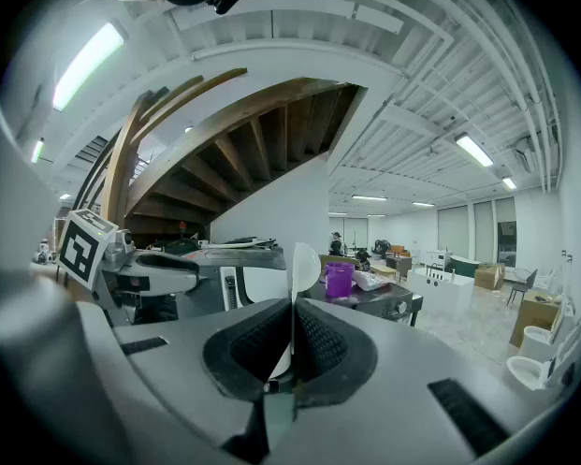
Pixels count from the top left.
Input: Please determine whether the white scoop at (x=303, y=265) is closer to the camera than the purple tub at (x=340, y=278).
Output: Yes
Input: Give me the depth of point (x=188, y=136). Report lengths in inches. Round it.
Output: 29
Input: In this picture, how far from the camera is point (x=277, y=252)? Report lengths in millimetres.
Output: 903
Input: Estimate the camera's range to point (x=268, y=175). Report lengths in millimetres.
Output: 1844
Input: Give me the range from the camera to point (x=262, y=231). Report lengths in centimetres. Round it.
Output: 204
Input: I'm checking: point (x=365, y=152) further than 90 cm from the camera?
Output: Yes
